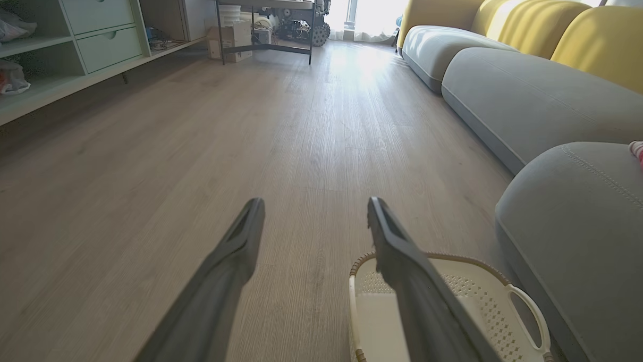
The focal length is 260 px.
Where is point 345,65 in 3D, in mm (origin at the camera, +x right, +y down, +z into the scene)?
(216, -1077, 2377)

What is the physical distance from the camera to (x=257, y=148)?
1.074 m

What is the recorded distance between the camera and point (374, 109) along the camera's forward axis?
1533 mm

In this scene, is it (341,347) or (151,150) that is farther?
(151,150)

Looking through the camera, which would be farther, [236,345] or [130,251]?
[130,251]

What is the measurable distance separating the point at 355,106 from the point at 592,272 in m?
1.313

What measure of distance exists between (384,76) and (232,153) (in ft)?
5.366

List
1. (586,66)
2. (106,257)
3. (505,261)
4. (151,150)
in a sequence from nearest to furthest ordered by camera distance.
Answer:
(106,257) → (505,261) → (151,150) → (586,66)

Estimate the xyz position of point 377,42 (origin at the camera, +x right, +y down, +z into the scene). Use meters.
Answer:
(0.783, -1.970, 3.606)

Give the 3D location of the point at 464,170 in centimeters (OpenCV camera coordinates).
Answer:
(58.5, -4.4, 105.6)

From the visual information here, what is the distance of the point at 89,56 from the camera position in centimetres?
109.7

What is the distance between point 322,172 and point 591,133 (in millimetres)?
820

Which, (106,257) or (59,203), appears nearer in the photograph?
(106,257)

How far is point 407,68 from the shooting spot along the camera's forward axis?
2.453 metres

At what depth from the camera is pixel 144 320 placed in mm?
512

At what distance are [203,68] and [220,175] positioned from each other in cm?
145.7

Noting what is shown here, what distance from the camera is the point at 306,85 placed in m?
1.810

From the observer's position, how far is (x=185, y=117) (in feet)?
4.117

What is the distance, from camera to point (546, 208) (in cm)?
51.9

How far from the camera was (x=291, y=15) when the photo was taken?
3.112 meters

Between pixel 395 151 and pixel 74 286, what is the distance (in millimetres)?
1108

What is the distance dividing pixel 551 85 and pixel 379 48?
275.8cm

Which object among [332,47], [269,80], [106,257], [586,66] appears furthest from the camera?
[332,47]
